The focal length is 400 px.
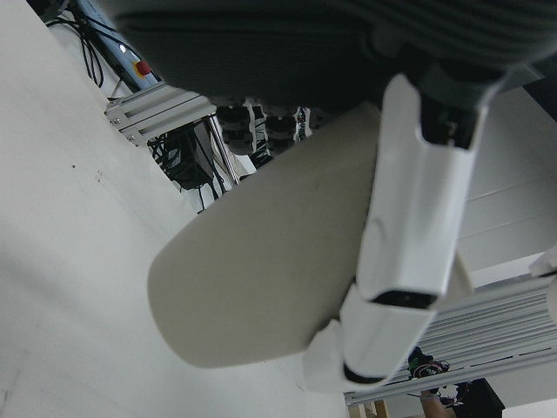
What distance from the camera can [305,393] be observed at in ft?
3.301

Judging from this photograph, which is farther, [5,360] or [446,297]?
[5,360]

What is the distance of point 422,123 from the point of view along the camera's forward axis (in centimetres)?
7.3

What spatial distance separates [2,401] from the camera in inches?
11.66

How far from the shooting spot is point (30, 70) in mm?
442

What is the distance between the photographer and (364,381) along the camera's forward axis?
10.0 centimetres

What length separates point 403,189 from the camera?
7.7 cm

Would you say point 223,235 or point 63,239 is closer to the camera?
point 223,235

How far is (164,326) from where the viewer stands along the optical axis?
13.6cm

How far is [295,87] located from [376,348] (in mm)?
62

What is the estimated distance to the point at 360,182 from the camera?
101 mm

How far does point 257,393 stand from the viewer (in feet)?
2.402

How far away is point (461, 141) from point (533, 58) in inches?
0.66

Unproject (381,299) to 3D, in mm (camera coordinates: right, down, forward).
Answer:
(22, 20, 86)

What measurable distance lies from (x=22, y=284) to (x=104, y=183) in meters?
0.184

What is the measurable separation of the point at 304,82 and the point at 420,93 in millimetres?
27

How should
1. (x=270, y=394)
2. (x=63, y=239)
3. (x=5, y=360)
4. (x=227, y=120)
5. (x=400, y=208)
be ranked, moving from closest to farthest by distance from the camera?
(x=400, y=208), (x=227, y=120), (x=5, y=360), (x=63, y=239), (x=270, y=394)

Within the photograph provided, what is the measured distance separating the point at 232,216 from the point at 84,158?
43.3 cm

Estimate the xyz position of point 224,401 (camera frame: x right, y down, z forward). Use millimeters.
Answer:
(-84, 296, 613)

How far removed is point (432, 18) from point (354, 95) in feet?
0.115

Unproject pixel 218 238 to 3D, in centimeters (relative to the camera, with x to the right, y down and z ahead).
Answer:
(-1.8, 0.9, 12.0)

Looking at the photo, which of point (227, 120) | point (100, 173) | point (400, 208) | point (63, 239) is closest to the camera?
point (400, 208)
